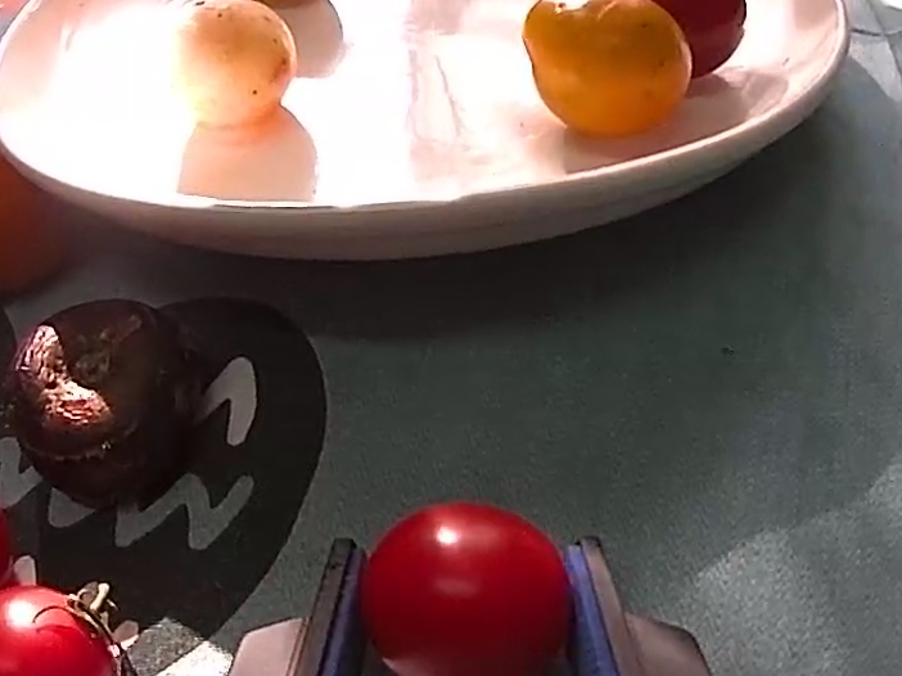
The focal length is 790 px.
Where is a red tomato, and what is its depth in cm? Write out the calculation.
Pixel: (470, 593)
Edge pixels: (360, 602), (569, 602)
Size in the image = 569 - 360 = 209 px
True size ≈ 3.0 cm
Distance from the camera = focal length × true size / size in the image = 790 × 3.0 / 209 = 11.3 cm
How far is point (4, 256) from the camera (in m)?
0.169
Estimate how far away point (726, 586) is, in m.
0.125
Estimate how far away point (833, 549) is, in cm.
12.6
